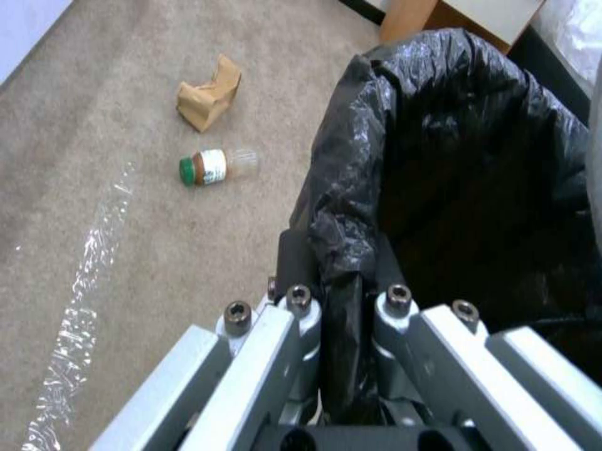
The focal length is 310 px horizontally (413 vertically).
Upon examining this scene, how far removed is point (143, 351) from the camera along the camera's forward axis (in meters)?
0.473

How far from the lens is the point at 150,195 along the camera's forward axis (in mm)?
598

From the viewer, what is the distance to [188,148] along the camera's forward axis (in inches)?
27.06

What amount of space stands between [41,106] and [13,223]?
21.1cm

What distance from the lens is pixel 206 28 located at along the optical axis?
3.015ft

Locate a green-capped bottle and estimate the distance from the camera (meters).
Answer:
[216, 167], 0.639 meters

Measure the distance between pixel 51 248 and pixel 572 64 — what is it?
161.0 centimetres

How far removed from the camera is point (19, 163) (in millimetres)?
522

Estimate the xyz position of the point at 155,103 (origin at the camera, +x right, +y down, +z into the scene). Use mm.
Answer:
(-341, -212, 707)

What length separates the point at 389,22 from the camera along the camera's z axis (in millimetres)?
1396

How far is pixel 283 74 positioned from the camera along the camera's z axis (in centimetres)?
97.7

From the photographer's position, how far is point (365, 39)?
1.368 meters

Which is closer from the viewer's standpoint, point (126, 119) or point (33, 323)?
point (33, 323)

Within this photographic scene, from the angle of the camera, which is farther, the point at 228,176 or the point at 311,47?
the point at 311,47

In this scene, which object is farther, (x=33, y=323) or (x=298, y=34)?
(x=298, y=34)

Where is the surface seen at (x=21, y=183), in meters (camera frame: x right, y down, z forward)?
(-0.474, -0.052, 0.509)

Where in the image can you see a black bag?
[476, 163]

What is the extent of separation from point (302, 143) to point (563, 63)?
1.073 meters

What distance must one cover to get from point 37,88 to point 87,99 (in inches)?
3.28
